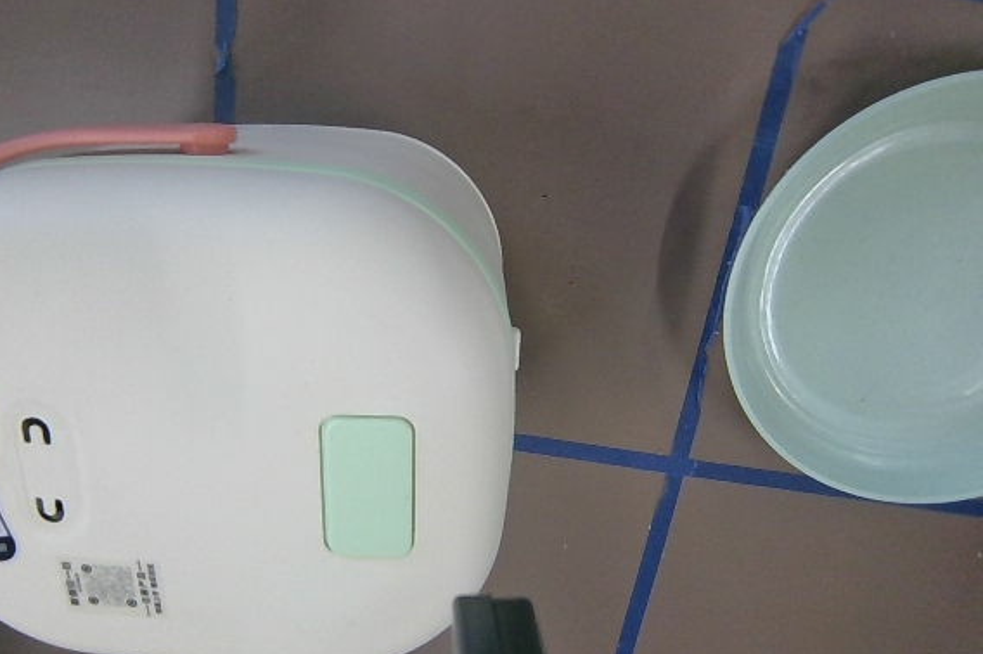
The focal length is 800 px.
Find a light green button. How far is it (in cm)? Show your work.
Location: (366, 450)
Edges: (322, 486), (412, 486)
Size in the image = 412 - 322 = 90 px
Actual size ~ 2.5 cm
Distance = focal length * actual size / size in the image = 800 * 2.5 / 90 = 22.2 cm
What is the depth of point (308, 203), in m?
0.209
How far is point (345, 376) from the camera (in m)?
0.211
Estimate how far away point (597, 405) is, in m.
0.412
